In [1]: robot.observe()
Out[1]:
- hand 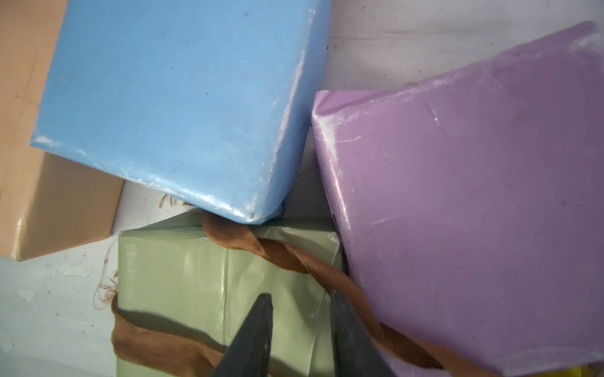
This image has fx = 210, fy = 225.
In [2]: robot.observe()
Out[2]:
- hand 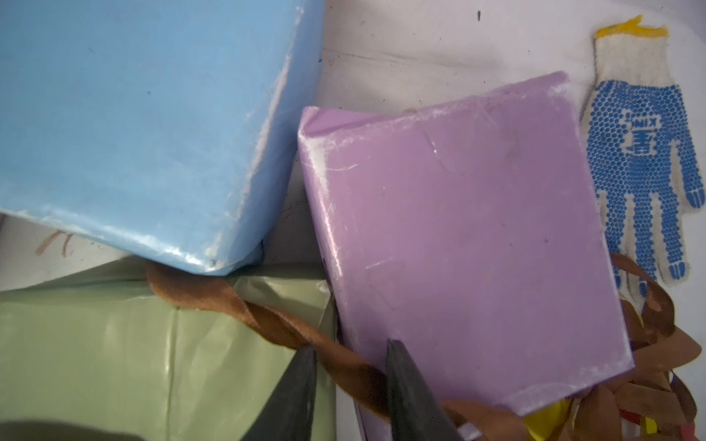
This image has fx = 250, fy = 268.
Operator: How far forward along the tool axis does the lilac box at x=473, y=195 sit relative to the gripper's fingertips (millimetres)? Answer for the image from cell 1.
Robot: Roughly 20 mm.
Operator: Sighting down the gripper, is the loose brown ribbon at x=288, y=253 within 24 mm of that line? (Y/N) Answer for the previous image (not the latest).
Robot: Y.
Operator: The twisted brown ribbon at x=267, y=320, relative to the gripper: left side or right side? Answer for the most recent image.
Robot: Left.
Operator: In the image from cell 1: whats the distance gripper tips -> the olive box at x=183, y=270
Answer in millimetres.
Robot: Roughly 67 mm.
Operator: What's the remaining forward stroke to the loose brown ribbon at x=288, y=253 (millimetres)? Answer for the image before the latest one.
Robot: Roughly 20 mm.
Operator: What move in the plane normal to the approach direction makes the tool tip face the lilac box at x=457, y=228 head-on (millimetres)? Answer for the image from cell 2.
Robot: Right 45 mm / up 37 mm.
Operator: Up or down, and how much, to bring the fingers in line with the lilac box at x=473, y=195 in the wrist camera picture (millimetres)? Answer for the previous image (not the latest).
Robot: Up 41 mm.
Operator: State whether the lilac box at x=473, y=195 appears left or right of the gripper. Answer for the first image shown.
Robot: Right.
